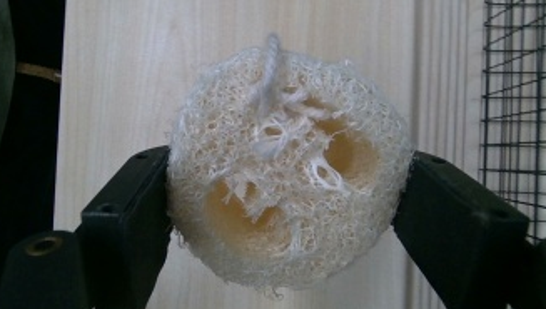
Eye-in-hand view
What's the depth of the point at (96,12) in this frame? Round it.
Answer: 21 cm
What's the depth of the loofah @ (284,169) in this frame? Round it.
Answer: 7 cm
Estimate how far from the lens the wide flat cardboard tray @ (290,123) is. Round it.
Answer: I can't see the wide flat cardboard tray here.
What is the depth value of the point at (433,146)? Round it.
Answer: 21 cm
